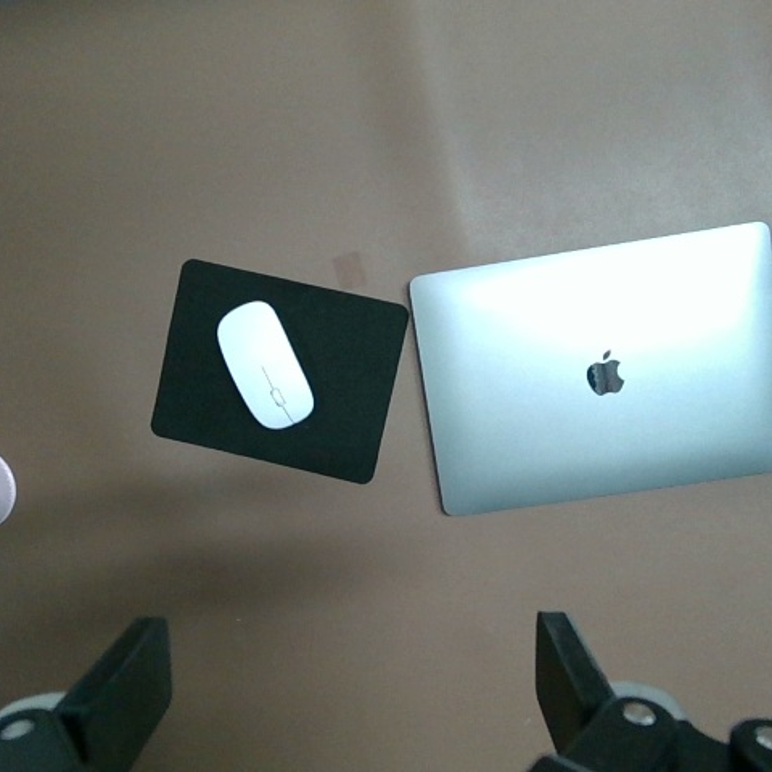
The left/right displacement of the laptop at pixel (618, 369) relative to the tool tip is 19.8 centimetres right.
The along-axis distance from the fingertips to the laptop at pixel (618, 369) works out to 36.9 centimetres.
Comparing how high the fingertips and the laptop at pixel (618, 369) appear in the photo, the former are lower.
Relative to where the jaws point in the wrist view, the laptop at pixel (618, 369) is 5.0 centimetres up.
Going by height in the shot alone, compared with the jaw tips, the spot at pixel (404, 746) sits lower.
